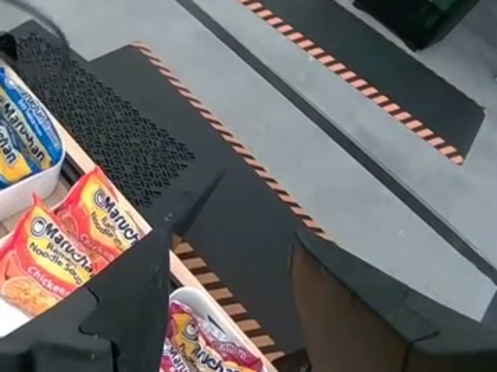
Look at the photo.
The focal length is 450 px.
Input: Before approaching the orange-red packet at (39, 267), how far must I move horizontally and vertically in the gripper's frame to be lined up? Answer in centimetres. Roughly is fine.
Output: Left 17 centimetres and down 20 centimetres.
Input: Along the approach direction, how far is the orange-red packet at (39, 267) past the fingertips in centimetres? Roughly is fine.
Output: 30 centimetres.
